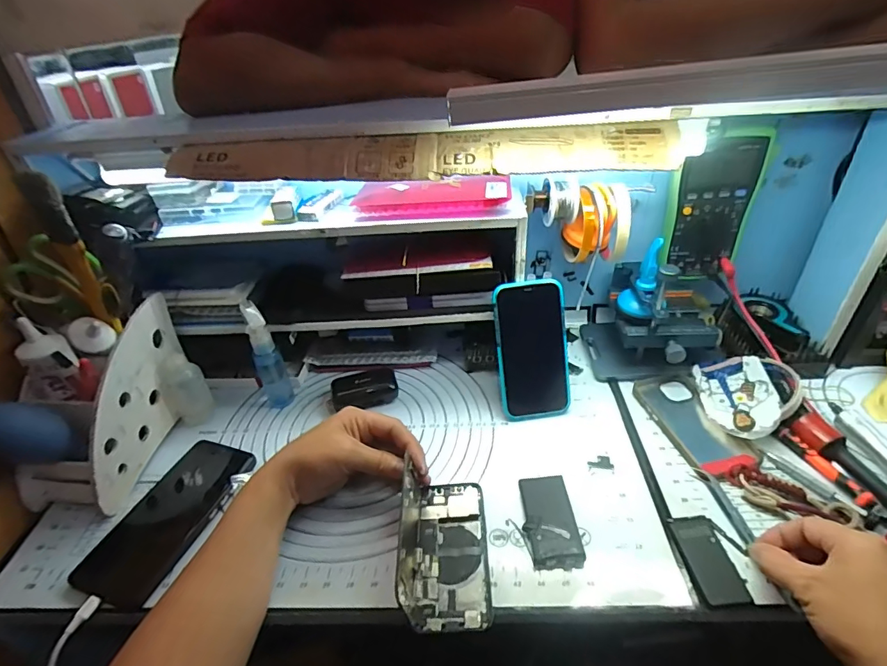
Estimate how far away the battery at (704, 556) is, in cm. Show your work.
Edge pixels: (684, 517), (731, 606)
Actual span across the view ~ 8.3 cm
Span in the image = sqrt((731 - 684)**2 + (606 - 517)**2) = 101 px
Focal length ~ 480 px
Distance from the camera = focal length * actual span / span in the image = 480 * 8.3 / 101 = 39.4 cm
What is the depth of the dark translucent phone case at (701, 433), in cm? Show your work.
Edge pixels: (633, 384), (757, 464)
Actual span across the view ~ 15.6 cm
Span in the image = sqrt((757 - 633)**2 + (464 - 384)**2) = 148 px
Distance from the camera = focal length * actual span / span in the image = 480 * 15.6 / 148 = 50.6 cm
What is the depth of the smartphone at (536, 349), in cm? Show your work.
Edge pixels: (527, 281), (537, 417)
Actual span across the view ~ 14.9 cm
Span in the image = sqrt((537 - 527)**2 + (417 - 281)**2) = 136 px
Distance from the camera = focal length * actual span / span in the image = 480 * 14.9 / 136 = 52.6 cm
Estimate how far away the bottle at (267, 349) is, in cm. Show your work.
Edge pixels: (245, 300), (284, 406)
Actual span across the view ~ 12.7 cm
Span in the image = sqrt((284 - 245)**2 + (406 - 300)**2) = 113 px
Distance from the camera = focal length * actual span / span in the image = 480 * 12.7 / 113 = 53.9 cm
